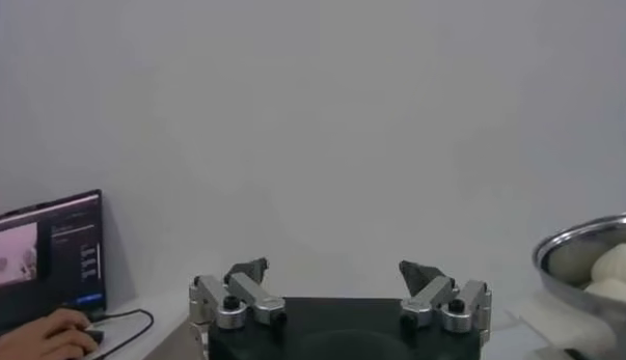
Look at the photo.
[INFO] the laptop seen at [44, 249] camera depth (inches): 29
[INFO] pixel [526, 99] camera depth (inches): 24
[INFO] pixel [278, 170] camera depth (inches): 27
[INFO] pixel [380, 221] camera depth (inches): 26
[INFO] pixel [545, 266] camera depth (inches): 15
[INFO] pixel [318, 215] camera depth (inches): 26
[INFO] distance from camera to pixel [229, 81] (inches): 28
